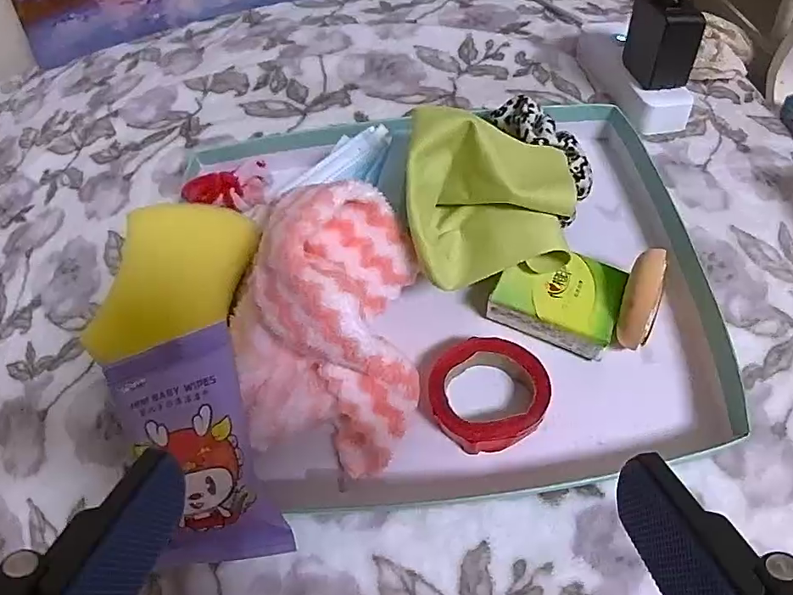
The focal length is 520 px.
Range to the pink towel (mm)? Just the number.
238
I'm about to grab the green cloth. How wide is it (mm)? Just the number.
81
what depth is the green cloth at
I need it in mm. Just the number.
247
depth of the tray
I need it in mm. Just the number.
244
